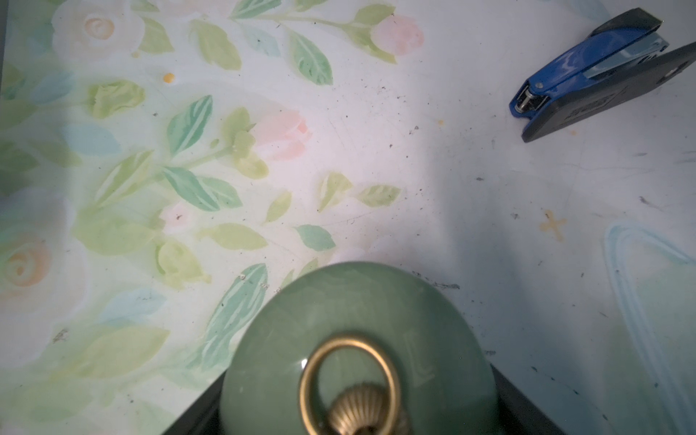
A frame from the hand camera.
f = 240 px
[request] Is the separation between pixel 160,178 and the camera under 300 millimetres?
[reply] yes
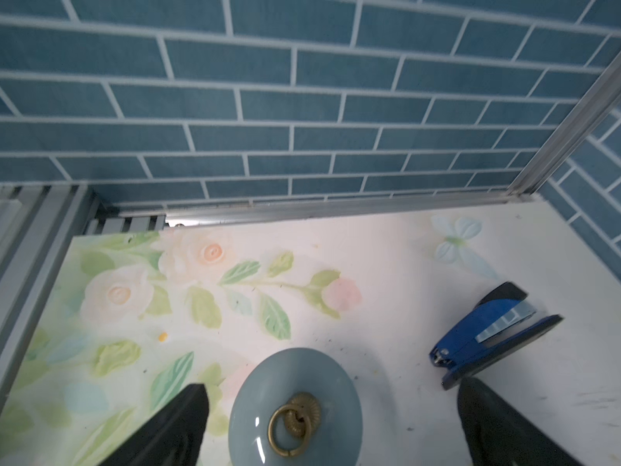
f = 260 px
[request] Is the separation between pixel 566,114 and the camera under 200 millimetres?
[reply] no
